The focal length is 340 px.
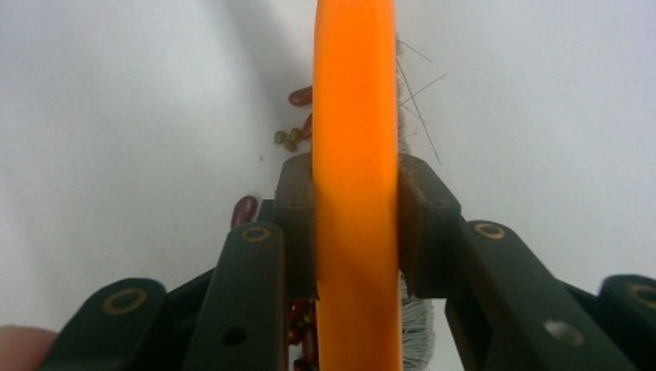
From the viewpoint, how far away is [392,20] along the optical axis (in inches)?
3.14

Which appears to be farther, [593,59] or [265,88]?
[593,59]

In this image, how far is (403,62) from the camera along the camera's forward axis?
15.4cm

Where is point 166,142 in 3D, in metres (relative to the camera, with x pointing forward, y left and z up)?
(0.131, 0.063, 0.017)

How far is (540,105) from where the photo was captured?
0.164m

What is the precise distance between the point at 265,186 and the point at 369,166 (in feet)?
0.231

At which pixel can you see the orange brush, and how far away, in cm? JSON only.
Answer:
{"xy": [356, 139], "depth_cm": 7.4}

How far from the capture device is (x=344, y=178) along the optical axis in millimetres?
74

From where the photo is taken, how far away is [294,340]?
0.122 m

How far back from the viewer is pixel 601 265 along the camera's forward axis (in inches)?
6.27

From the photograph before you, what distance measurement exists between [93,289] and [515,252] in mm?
136

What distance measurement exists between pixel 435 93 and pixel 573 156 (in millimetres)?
77

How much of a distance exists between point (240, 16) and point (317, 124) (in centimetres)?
9.6

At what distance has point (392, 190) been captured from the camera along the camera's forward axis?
3.03 inches

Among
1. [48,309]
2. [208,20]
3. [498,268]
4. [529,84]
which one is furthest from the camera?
[529,84]

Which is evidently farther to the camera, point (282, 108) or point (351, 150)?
point (282, 108)

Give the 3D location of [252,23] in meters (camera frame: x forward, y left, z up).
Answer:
(0.144, 0.032, 0.070)

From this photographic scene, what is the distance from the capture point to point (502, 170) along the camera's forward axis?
0.511 feet
